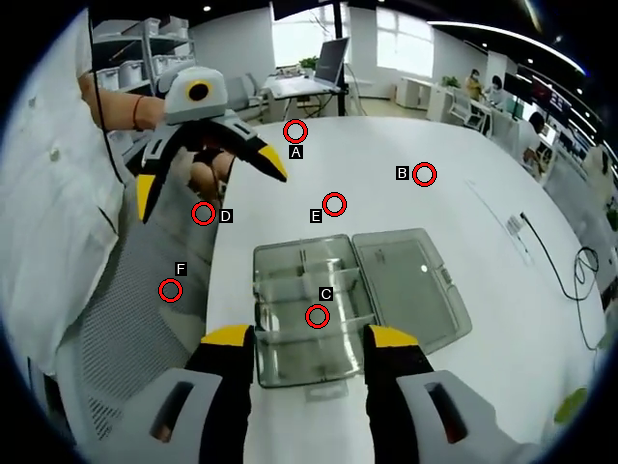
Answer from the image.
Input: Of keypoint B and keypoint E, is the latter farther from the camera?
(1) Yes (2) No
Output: (2) No
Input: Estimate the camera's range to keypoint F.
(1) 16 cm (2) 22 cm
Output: (2) 22 cm
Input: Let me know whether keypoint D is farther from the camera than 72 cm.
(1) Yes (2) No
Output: (2) No
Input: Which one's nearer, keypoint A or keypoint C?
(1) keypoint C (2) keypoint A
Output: (1) keypoint C
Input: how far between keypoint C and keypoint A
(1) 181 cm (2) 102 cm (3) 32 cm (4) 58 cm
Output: (4) 58 cm
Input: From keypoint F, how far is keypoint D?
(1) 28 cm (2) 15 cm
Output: (2) 15 cm
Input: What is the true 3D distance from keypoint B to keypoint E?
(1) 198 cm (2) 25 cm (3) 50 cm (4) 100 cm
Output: (2) 25 cm
